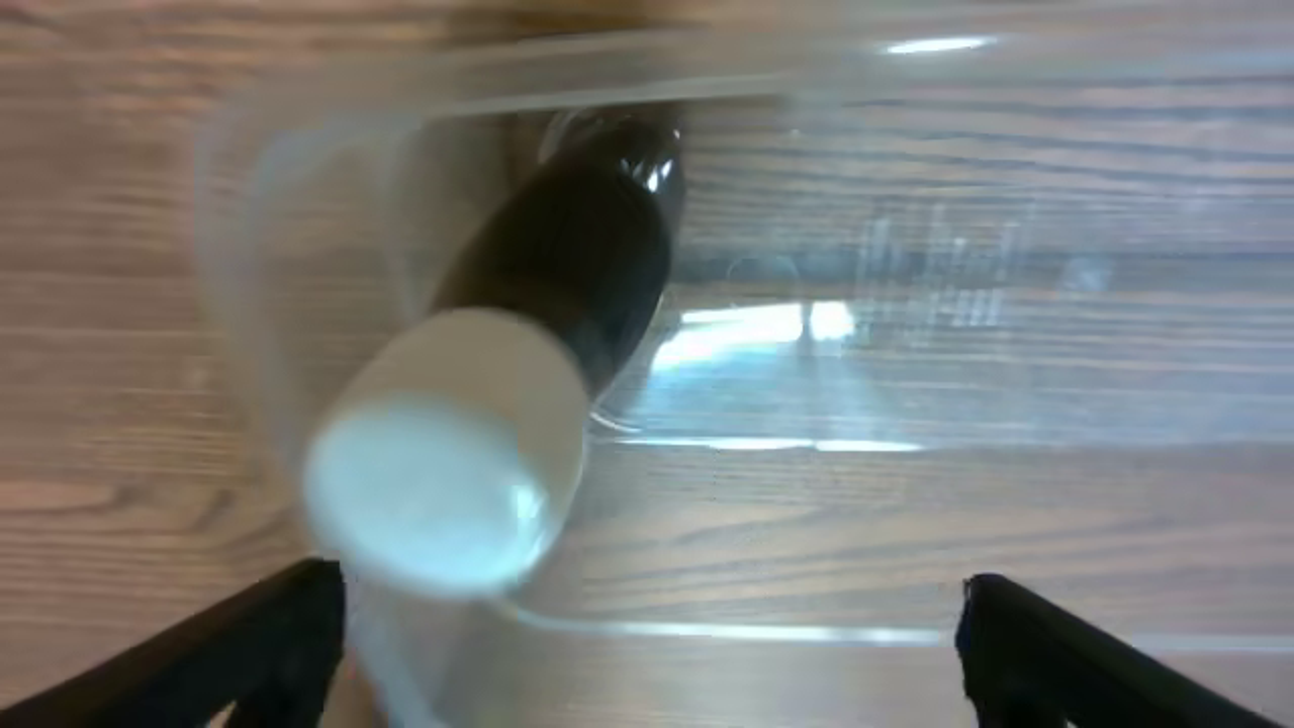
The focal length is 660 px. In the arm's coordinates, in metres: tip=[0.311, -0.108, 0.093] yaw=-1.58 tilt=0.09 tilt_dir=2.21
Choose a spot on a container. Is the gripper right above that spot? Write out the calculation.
Container: at (955, 385)
Spot straight below the gripper: (673, 306)
Gap right in the picture: about 0.083 m
Gap up in the picture: about -0.022 m
Picture right, in the arm's axes = (cos(yaw), sin(yaw)) = (cos(-1.58), sin(-1.58)) = (-0.009, -1.000)
Picture up, in the arm's axes = (-sin(yaw), cos(yaw)) = (1.000, -0.009)
Move = gap right * picture right + gap up * picture up = 0.083 * (-0.009, -1.000) + (-0.022) * (1.000, -0.009) = (-0.023, -0.083) m
New position = tip + move = (0.311, -0.108) + (-0.023, -0.083) = (0.288, -0.191) m
Length of the move = sqrt((-0.023)^2 + (-0.083)^2) = 0.086 m
Lined up (within 0.02 m)? 0.086 >= 0.02, so no
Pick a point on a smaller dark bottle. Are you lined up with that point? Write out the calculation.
Smaller dark bottle: at (447, 447)
Spot straight below the gripper: (673, 306)
Gap right in the picture: about -0.020 m
Gap up in the picture: about 0.034 m (as if seen from straight overhead; perspective puts the point's pixel below the landing spot)
Picture right, in the arm's axes = (cos(yaw), sin(yaw)) = (cos(-1.58), sin(-1.58)) = (-0.009, -1.000)
Picture up, in the arm's axes = (-sin(yaw), cos(yaw)) = (1.000, -0.009)
Move = gap right * picture right + gap up * picture up = -0.020 * (-0.009, -1.000) + 0.034 * (1.000, -0.009) = (0.034, 0.020) m
New position = tip + move = (0.311, -0.108) + (0.034, 0.020) = (0.345, -0.088) m
Length of the move = sqrt(0.034^2 + 0.020^2) = 0.039 m
Lined up (within 0.02 m)? 0.039 >= 0.02, so no
